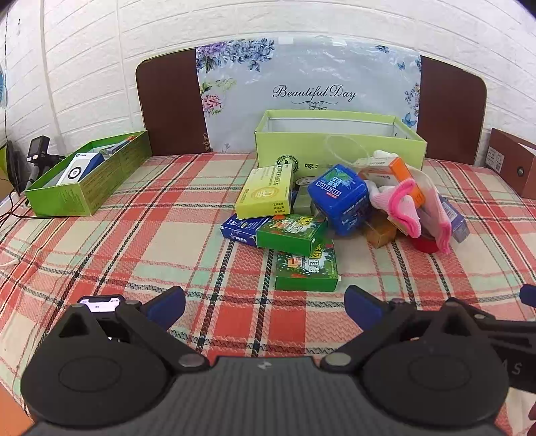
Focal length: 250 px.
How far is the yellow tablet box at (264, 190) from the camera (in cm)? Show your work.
Real size: about 6.6 cm
Edge pixels: (239, 194), (290, 188)
Size in pixels = sqrt((290 - 239)^2 + (194 - 188)^2) = 51 px
Distance from the camera = focal length * real size / size in pixels = 250 * 6.6 / 51 = 32.4 cm
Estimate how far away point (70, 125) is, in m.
0.55
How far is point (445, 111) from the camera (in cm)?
41.6
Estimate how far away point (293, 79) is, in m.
0.44
